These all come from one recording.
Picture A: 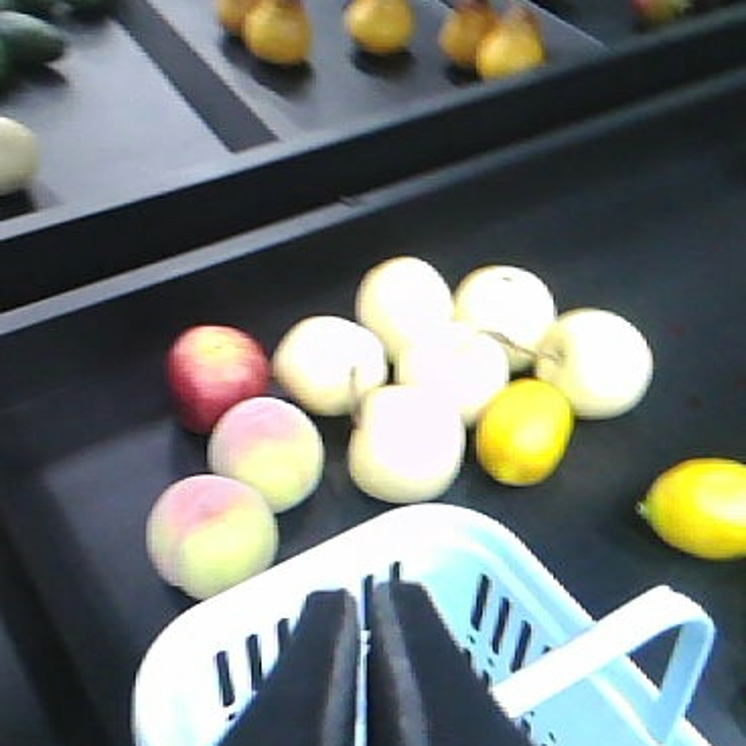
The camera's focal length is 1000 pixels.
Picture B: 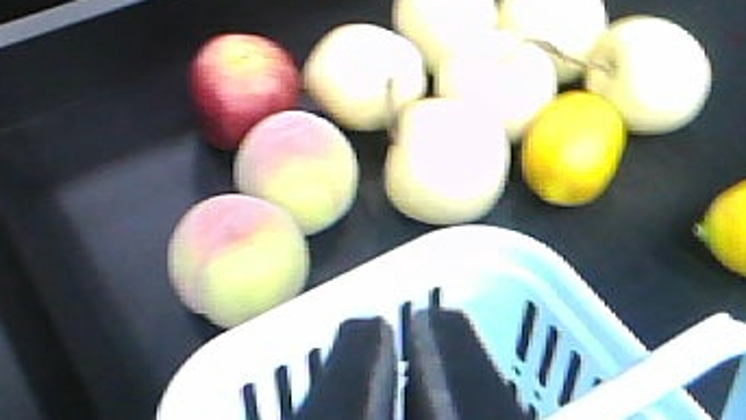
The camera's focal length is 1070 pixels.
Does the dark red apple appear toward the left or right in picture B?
left
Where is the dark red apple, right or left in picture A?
left
